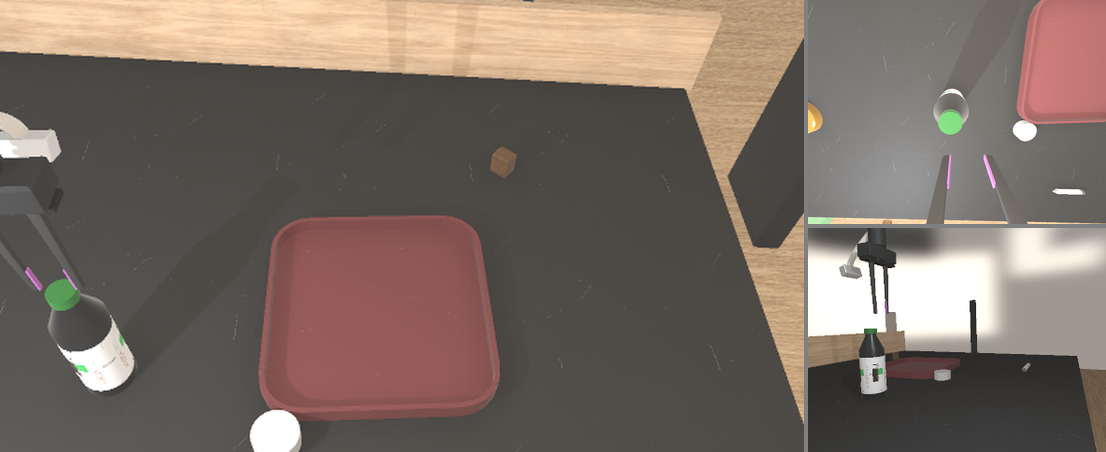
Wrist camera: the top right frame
1. Please report the distance between the fingertips and the tray. Measure in centimetres. A rough figure will do. Return JSON.
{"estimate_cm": 35}
2. Looking at the fingertips, which is closer: the bottle or the cap? Return JSON.
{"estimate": "bottle"}
